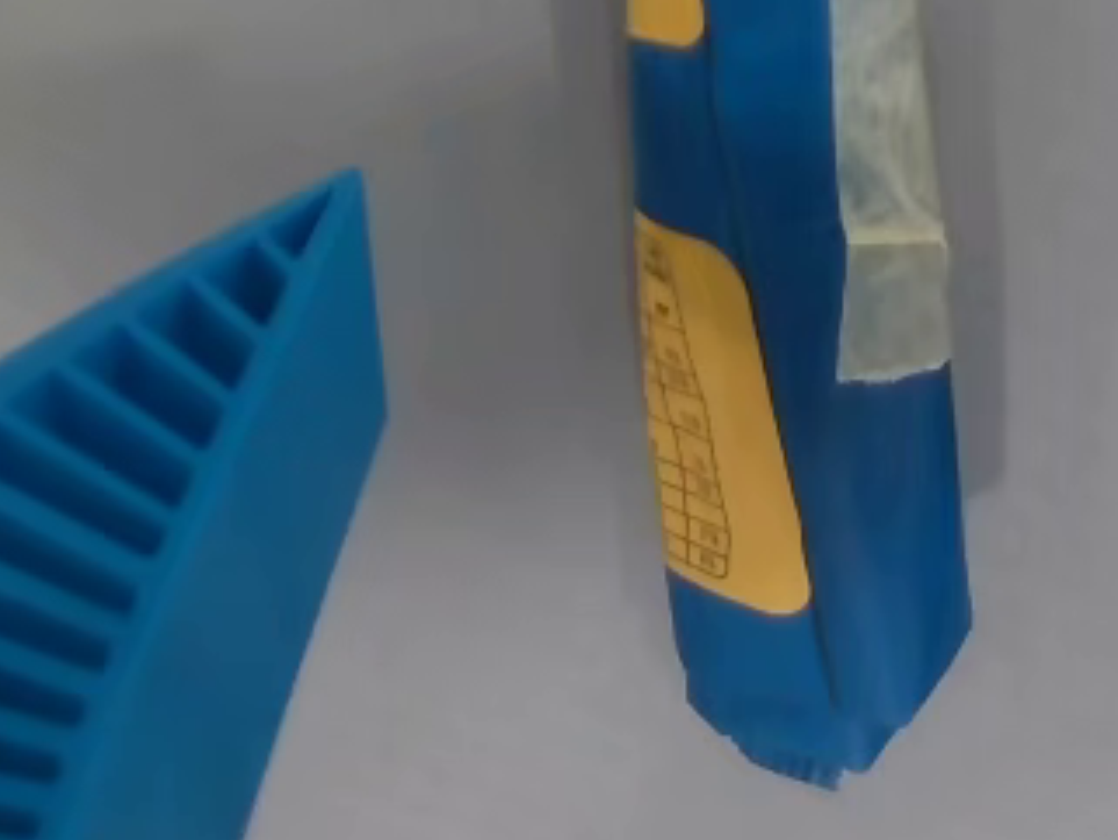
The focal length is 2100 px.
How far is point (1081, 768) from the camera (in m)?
0.29
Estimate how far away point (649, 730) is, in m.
0.29
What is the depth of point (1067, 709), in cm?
28.7
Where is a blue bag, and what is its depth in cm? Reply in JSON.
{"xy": [792, 259], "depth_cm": 22.2}
